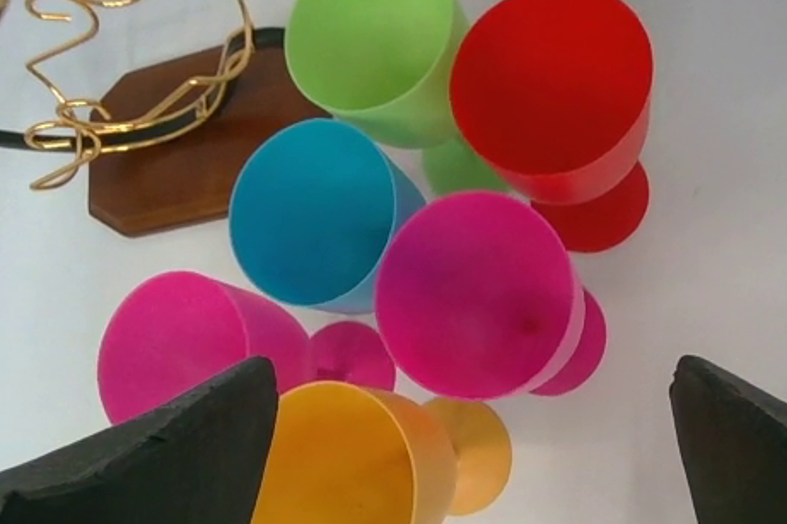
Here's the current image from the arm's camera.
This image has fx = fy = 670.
Question: Scanning the photo from the right edge inward, does the green cup @ (378, 23) show up later than the red cup @ (552, 70)?
Answer: yes

Question: In image pixels, stepping by dx = x of the red cup @ (552, 70) minus x of the green cup @ (378, 23) moves you which way, right or left?
Answer: right

